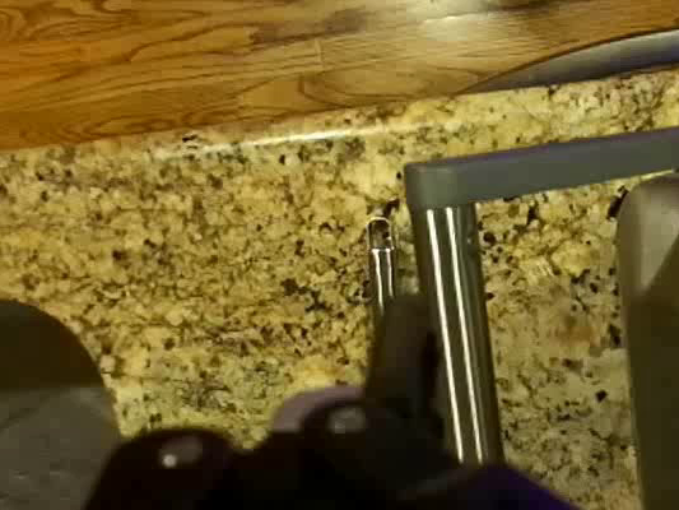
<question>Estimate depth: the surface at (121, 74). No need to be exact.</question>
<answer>The depth is 171 cm.</answer>
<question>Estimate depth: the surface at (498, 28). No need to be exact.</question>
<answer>The depth is 150 cm.</answer>
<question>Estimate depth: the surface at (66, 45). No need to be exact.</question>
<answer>The depth is 173 cm.</answer>
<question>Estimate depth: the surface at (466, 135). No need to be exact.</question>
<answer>The depth is 56 cm.</answer>
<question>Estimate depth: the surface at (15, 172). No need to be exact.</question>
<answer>The depth is 66 cm.</answer>
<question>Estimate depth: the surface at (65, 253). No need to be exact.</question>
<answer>The depth is 66 cm.</answer>
